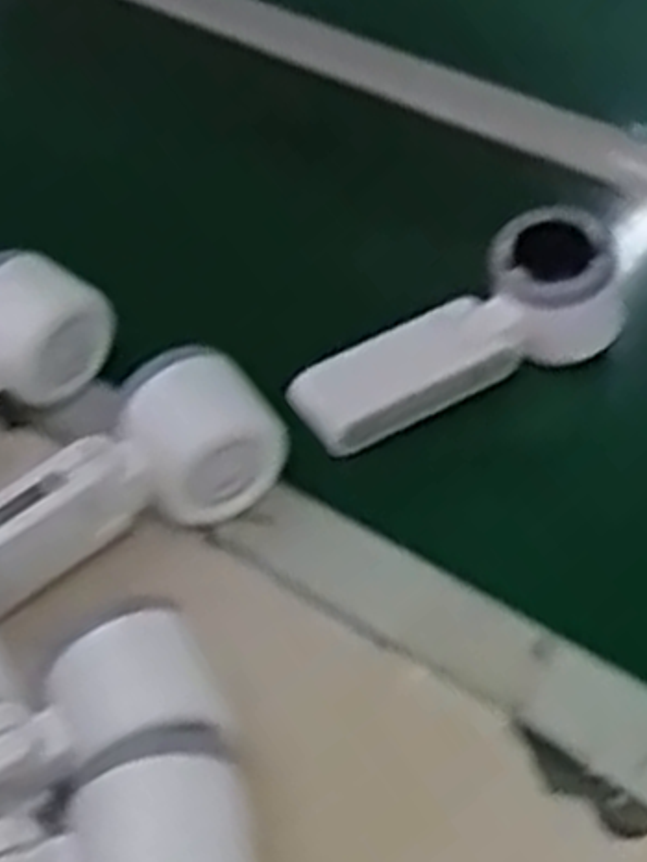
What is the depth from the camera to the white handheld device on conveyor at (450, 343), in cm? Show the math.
Opposite edges: (287, 398), (620, 265)
Physical size across the view ~ 16.9 cm
Size in pixels = sqrt((620 - 287)**2 + (398 - 265)**2) = 359 px
Focal length ~ 1440 px
Distance = focal length * physical size / size in pixels = 1440 * 16.9 / 359 = 67.8 cm
